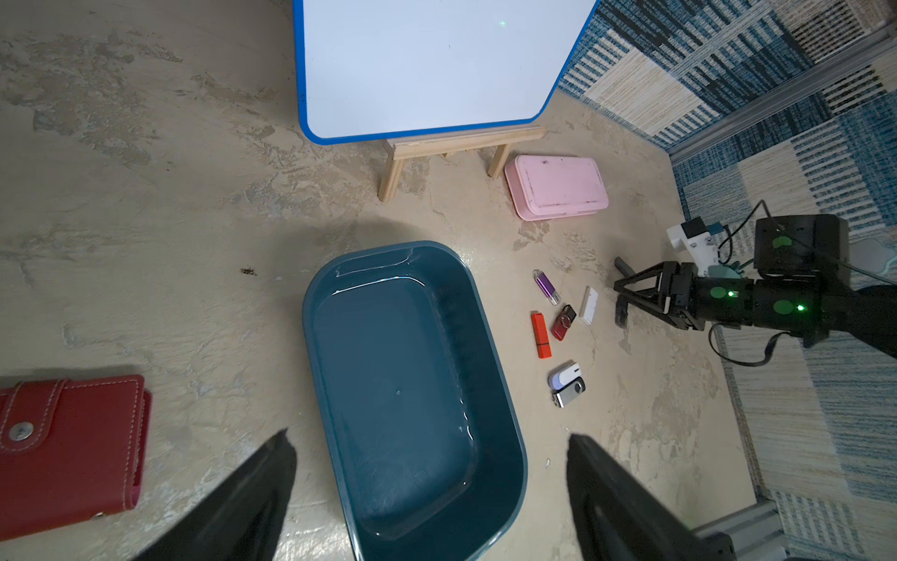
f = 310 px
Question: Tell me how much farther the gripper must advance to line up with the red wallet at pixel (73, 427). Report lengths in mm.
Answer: 70 mm.

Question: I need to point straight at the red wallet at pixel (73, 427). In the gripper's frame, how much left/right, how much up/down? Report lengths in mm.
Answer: 225 mm left; 80 mm down.

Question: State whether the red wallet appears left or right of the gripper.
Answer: Left.

